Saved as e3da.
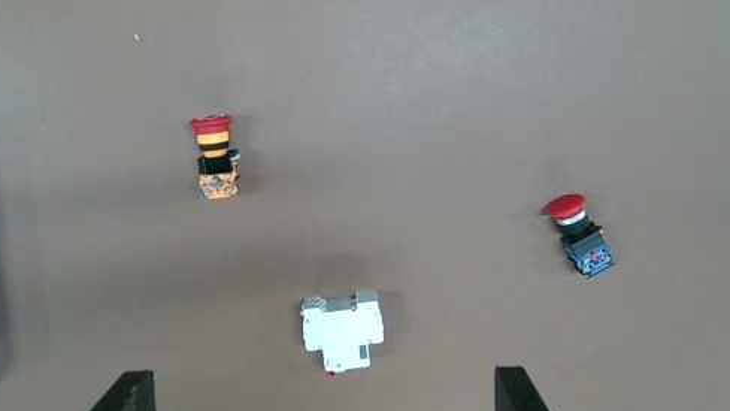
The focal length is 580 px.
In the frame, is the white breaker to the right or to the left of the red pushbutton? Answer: left
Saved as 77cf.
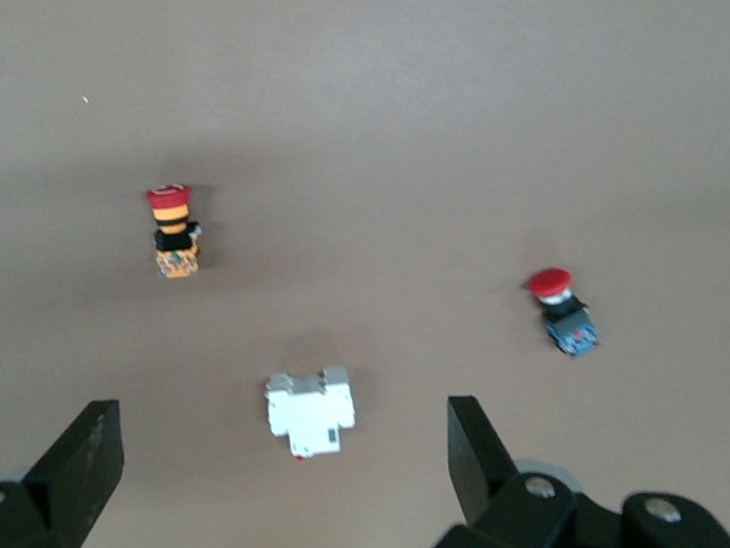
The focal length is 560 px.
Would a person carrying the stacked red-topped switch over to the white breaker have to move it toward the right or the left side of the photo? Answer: right
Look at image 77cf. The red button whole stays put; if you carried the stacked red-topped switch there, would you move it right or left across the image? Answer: right
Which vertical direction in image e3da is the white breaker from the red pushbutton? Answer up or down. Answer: down
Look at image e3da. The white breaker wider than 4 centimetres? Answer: yep
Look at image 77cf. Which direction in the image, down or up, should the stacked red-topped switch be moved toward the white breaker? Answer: down
